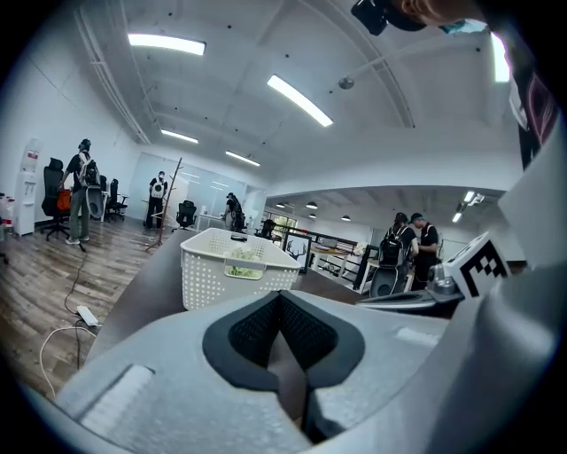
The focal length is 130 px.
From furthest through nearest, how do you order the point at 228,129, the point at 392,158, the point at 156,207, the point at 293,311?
1. the point at 228,129
2. the point at 156,207
3. the point at 392,158
4. the point at 293,311

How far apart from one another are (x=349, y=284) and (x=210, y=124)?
6.09 metres

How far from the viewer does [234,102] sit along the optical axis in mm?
2663

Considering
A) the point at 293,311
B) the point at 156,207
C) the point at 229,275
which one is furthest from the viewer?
the point at 156,207

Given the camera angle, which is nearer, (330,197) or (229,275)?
(229,275)

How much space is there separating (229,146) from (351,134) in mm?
4283

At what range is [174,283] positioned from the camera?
29.4 cm

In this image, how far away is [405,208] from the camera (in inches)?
131.60

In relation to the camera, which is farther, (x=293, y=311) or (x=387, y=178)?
(x=387, y=178)

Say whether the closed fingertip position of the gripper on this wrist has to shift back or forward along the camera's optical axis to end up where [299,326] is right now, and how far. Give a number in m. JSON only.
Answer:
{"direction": "back", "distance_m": 0.033}

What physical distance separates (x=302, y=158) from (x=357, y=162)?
212.6 cm

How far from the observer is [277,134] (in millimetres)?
3730

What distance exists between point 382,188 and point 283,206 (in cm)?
381.3

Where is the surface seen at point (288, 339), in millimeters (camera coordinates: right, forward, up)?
(6, 86, -90)

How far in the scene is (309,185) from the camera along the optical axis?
392.5 cm

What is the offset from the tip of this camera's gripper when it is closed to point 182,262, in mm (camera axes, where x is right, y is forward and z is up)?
(-186, 100, -16)

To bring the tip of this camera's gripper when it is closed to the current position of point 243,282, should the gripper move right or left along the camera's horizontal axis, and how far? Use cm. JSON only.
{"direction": "left", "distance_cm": 8.1}

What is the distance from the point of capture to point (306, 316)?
0.07 m

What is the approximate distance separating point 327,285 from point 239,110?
437.2 cm

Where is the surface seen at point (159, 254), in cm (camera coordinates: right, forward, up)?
(-47.4, 41.7, -11.7)

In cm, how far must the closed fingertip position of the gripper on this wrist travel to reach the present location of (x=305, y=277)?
57.1

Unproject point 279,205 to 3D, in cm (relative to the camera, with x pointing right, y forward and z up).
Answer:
(-3.7, 552.5, 79.6)

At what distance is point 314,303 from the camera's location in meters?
0.08

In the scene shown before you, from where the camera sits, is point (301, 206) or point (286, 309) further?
point (301, 206)

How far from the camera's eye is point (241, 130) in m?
3.87

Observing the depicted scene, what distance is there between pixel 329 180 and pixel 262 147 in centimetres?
291.1

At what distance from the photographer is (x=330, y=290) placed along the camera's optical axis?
528 mm
